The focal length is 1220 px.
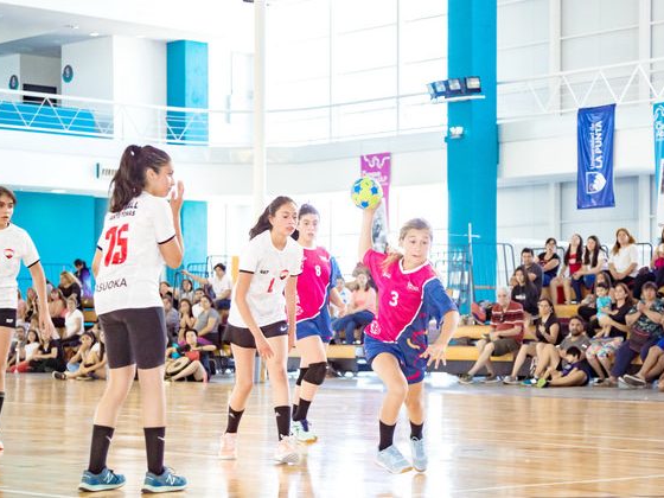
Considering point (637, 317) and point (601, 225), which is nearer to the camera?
point (637, 317)

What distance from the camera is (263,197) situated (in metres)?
16.7

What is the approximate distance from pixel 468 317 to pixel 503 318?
1.41 metres

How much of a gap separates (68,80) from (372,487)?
29245 millimetres

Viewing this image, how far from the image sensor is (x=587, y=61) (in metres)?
29.3

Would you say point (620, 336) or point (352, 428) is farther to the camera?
point (620, 336)

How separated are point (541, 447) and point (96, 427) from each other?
11.8 ft

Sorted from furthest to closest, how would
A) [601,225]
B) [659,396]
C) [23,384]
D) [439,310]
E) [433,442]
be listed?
1. [601,225]
2. [23,384]
3. [659,396]
4. [433,442]
5. [439,310]

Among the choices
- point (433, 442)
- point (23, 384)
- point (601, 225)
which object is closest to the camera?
point (433, 442)

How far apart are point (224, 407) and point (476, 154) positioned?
40.6 ft

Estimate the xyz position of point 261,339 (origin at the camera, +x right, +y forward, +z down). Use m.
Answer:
(-0.43, 7.44, 0.55)

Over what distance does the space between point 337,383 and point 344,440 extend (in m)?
8.48

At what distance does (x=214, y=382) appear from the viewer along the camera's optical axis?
1788cm

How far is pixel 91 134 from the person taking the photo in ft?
92.3

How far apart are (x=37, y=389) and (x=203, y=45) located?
62.8 ft

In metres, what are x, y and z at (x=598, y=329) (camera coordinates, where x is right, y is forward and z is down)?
(3.65, 16.74, 1.10)

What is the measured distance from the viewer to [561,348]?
1663 centimetres

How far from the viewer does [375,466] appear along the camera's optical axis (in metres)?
7.42

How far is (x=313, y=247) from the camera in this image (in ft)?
29.6

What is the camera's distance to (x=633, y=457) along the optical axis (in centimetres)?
791

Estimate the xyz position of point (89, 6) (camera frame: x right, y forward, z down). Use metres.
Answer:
(-5.99, 30.28, -5.99)

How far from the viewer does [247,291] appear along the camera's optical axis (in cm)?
759

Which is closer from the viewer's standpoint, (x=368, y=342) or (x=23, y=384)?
(x=368, y=342)
